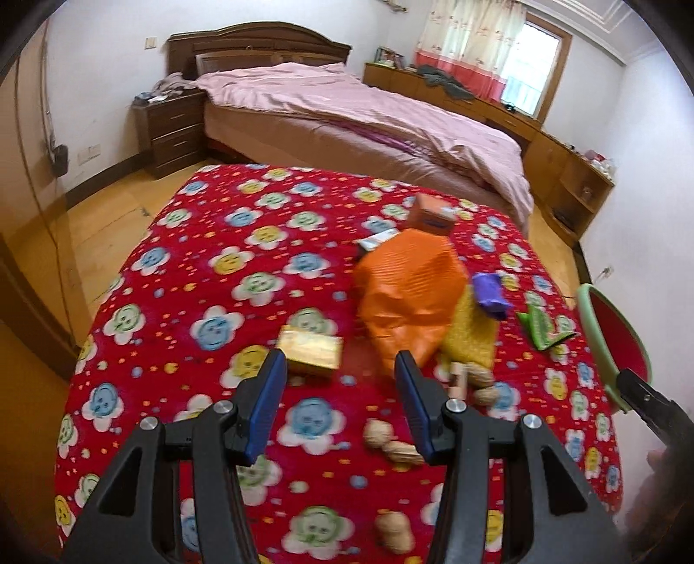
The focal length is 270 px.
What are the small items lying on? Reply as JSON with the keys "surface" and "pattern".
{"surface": "red cloth", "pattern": "smiling flowers"}
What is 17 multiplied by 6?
17 multiplied by 6 is 102.
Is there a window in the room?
Yes, there is one.
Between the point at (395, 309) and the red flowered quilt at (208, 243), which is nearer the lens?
The point at (395, 309)
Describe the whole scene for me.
A two-fingered black gripper points at a cloth-covered surface scattered with peanuts, small boxes and crumpled wrappers, including orange, yellow, purple and green ones. Behind it is a bedroom with a wooden-headboard bed under pink covers, a dark nightstand and long wooden cabinets. A green-rimmed tub with a red inside stands to the right.
